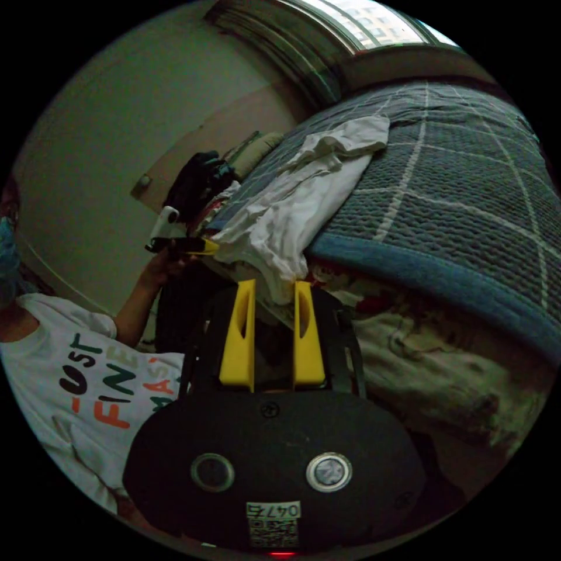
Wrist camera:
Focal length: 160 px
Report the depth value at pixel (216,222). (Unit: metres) 0.728 m
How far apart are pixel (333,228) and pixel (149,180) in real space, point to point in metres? 1.731 m
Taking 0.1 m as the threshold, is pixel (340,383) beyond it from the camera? No
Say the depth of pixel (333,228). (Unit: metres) 0.248 m
